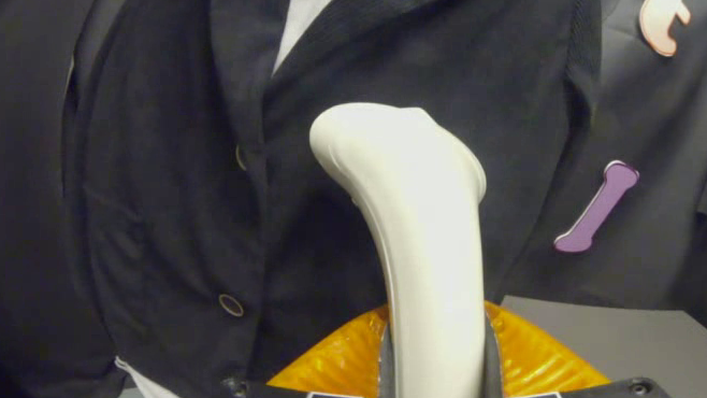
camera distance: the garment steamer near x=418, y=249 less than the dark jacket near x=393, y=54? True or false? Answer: True.
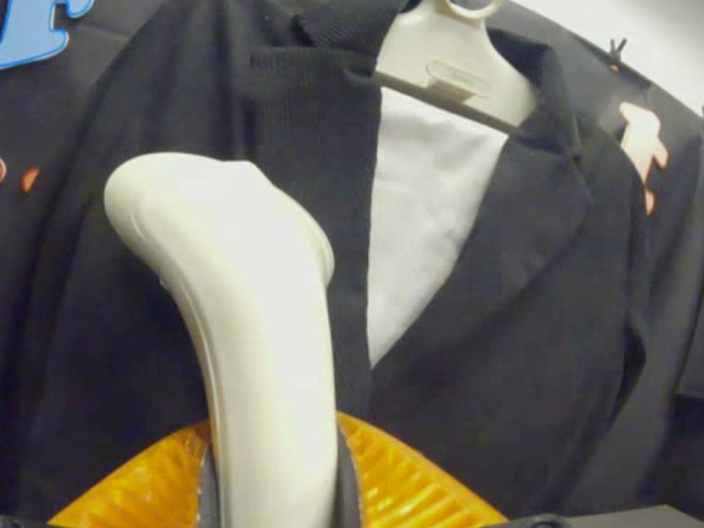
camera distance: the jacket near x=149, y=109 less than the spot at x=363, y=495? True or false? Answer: False.
